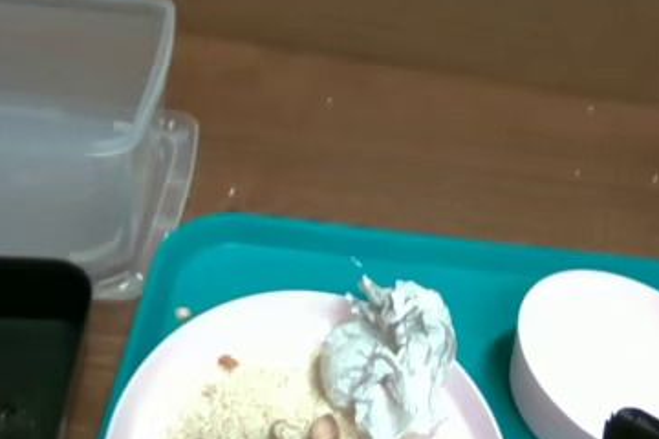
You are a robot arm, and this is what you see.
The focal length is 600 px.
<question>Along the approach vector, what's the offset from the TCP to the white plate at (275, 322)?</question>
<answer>approx. 20.9 centimeters</answer>
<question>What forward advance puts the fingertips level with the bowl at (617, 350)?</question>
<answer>approx. 21.2 centimeters</answer>
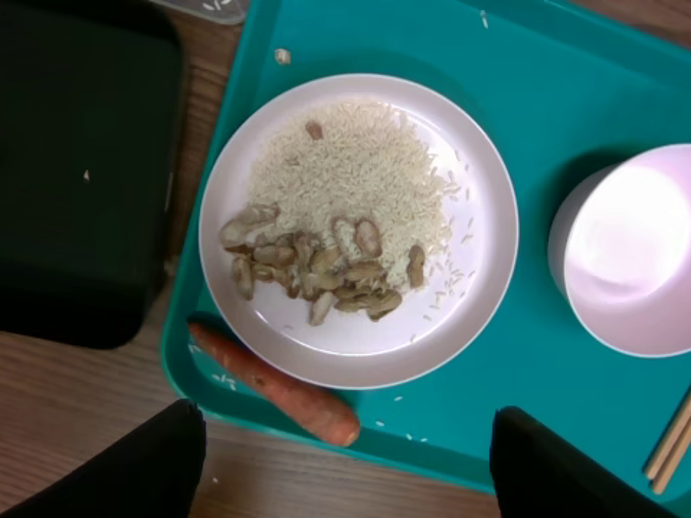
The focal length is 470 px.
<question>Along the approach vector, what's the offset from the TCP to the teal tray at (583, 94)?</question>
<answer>approx. 22.7 centimeters</answer>
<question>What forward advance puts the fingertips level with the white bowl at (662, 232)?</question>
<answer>approx. 20.1 centimeters</answer>
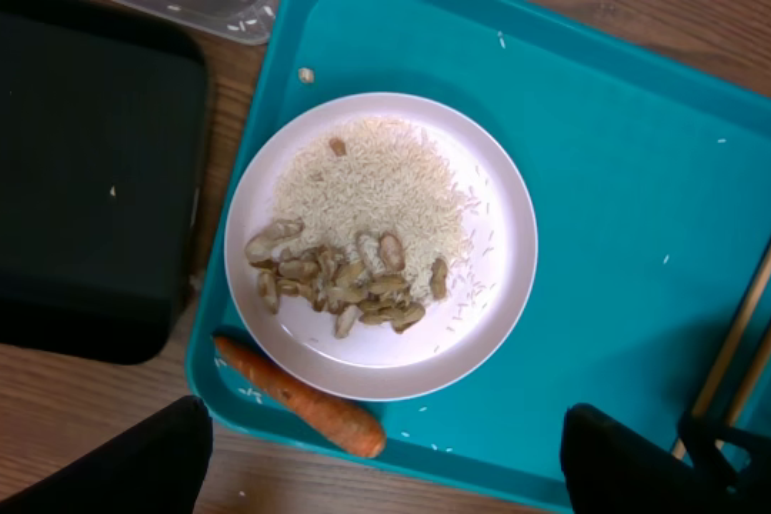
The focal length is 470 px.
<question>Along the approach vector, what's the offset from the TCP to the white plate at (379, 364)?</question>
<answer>approx. 17.5 centimeters</answer>
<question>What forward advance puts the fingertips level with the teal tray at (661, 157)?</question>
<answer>approx. 22.6 centimeters</answer>
